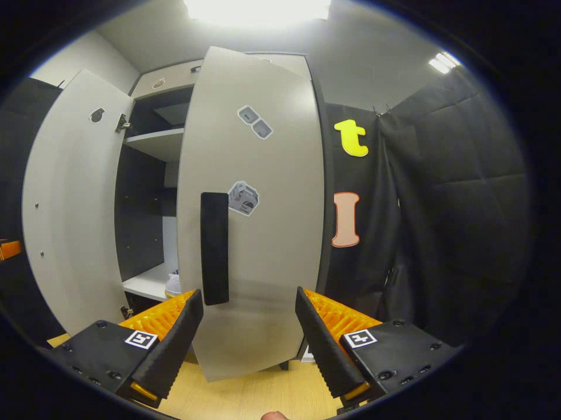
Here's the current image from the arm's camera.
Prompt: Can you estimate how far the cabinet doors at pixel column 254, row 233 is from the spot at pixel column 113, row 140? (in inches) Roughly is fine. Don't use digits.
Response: seventeen inches

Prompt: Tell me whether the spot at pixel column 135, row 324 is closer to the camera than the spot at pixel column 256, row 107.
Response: yes

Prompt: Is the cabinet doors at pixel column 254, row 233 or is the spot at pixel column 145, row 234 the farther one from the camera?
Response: the spot at pixel column 145, row 234

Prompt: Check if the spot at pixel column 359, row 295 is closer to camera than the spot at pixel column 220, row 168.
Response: no

